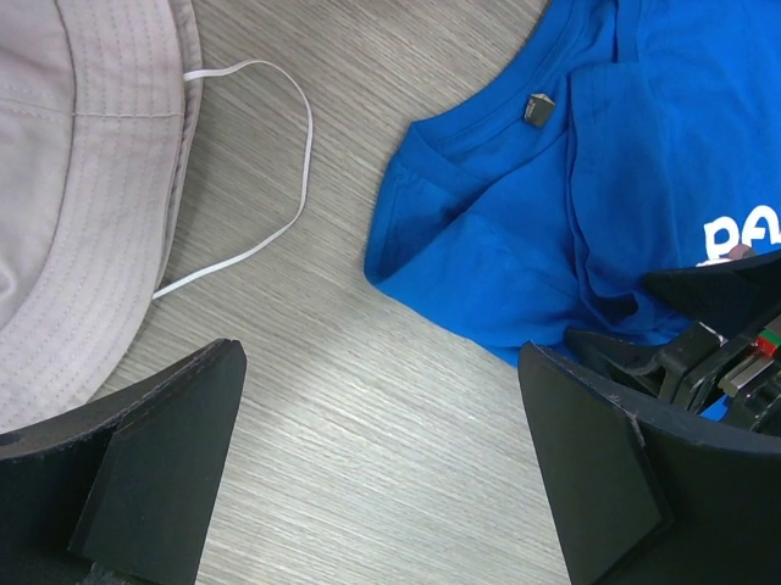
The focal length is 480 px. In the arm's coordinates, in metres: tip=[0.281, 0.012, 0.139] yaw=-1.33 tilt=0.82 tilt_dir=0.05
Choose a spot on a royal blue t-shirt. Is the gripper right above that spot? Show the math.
Royal blue t-shirt: pixel (519, 232)
Going straight down, the gripper lands at: (339, 310)
Error right in the image ≈ 0.097 m
Error up in the image ≈ 0.044 m
Image right, in the arm's axes = (cos(yaw), sin(yaw)) = (cos(-1.33), sin(-1.33)) = (0.238, -0.971)
Image up, in the arm's axes = (-sin(yaw), cos(yaw)) = (0.971, 0.238)
Move = error right × image right + error up × image up = 0.097 × (0.238, -0.971) + 0.044 × (0.971, 0.238) = (0.066, -0.084) m
Goal = tip + move = (0.281, 0.012) + (0.066, -0.084) = (0.347, -0.072) m
Length of the move = √(0.066² + (-0.084)²) = 0.107 m
Lined up (within 0.02 m)? 0.107 ≥ 0.02, so no
